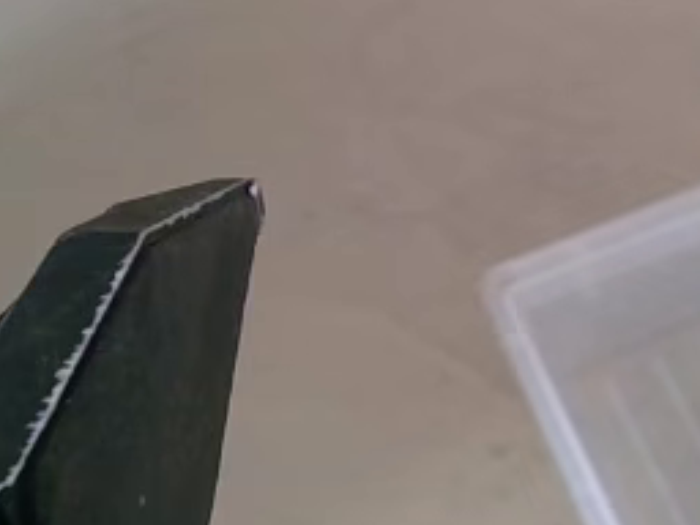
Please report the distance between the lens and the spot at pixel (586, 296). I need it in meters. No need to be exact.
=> 0.27 m.
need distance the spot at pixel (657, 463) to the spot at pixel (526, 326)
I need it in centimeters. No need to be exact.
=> 5 cm.
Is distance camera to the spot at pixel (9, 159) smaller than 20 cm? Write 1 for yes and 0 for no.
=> 0
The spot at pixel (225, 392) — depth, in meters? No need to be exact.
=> 0.10 m.
